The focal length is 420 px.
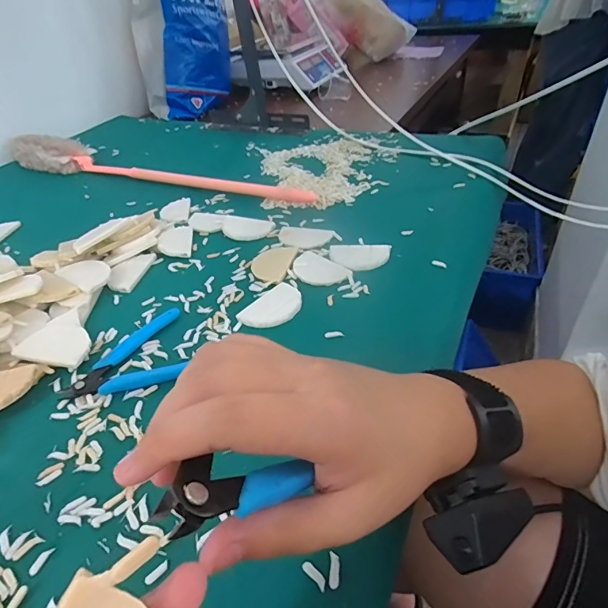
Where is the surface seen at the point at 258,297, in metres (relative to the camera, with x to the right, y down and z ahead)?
(-0.048, -0.007, 0.435)

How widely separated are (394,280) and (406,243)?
0.08 m

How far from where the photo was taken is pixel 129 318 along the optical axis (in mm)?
424

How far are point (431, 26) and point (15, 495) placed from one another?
2168mm

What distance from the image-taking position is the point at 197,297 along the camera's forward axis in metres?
0.44

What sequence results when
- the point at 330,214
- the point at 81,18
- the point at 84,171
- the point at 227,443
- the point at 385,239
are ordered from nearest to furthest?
the point at 227,443, the point at 385,239, the point at 330,214, the point at 84,171, the point at 81,18

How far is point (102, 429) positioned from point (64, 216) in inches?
17.36

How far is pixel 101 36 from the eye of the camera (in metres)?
0.96

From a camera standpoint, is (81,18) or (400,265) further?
(81,18)

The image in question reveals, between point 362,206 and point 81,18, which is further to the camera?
point 81,18

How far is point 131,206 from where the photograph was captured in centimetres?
64.0

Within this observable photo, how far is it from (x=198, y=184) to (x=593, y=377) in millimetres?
571

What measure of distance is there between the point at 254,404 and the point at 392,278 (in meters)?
0.31

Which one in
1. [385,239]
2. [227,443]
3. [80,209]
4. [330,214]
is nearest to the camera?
[227,443]

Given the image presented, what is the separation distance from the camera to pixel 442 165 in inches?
25.33

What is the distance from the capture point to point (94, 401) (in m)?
0.34

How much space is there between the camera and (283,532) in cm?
15.4

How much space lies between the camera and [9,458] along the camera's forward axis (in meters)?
0.30

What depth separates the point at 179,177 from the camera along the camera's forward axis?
0.67 meters

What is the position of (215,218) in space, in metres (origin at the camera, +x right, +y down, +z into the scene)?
(-0.121, -0.116, 0.565)

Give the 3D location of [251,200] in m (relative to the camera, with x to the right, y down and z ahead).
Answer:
(-0.078, -0.152, 0.613)

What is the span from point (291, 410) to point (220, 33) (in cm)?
112.7

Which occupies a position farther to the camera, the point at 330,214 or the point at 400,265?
the point at 330,214
